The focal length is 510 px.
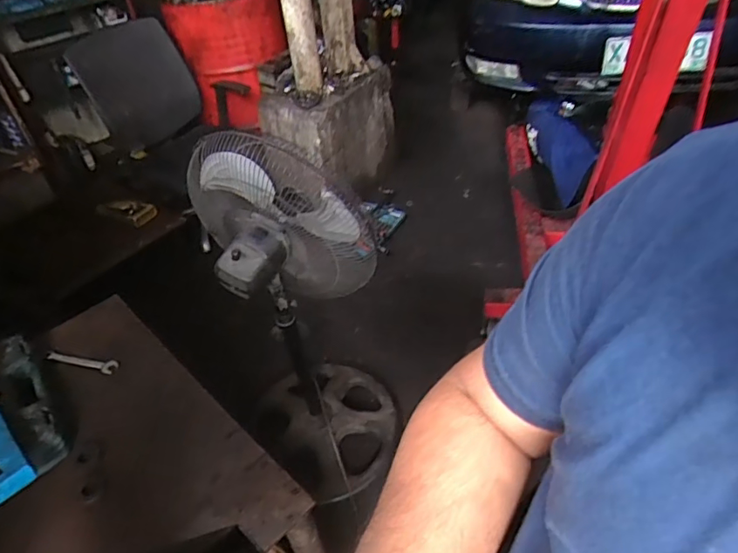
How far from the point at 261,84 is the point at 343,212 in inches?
70.71

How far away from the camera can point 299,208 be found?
111.8 cm

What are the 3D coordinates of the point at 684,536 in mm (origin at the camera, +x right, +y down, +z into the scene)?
(130, 107, 211)

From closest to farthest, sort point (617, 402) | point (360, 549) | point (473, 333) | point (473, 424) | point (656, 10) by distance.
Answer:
point (617, 402), point (360, 549), point (473, 424), point (656, 10), point (473, 333)

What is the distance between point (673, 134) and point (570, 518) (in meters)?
2.318

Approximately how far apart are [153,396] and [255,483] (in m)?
0.249

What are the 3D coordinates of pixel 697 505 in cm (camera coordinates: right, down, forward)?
(13.3, 9.3, 20.9)

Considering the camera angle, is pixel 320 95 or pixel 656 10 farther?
pixel 320 95

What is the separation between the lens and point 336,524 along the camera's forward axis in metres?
1.416

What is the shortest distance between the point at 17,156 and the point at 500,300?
2190mm

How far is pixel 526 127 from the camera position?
102.08 inches

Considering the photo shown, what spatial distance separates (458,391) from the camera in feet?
1.330

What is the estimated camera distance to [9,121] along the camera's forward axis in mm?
2266

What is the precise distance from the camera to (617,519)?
0.239 m

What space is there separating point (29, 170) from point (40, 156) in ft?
0.283

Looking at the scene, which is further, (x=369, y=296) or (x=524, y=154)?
(x=524, y=154)

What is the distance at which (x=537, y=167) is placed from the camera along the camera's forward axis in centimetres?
254.4

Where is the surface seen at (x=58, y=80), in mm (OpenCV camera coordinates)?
(-1454, -915, 2405)

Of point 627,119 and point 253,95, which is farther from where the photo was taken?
point 253,95

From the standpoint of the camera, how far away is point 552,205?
100.43 inches

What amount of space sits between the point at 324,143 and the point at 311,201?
1.353m

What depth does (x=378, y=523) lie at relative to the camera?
0.339 meters

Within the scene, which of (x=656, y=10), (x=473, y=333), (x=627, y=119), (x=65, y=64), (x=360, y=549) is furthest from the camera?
(x=65, y=64)
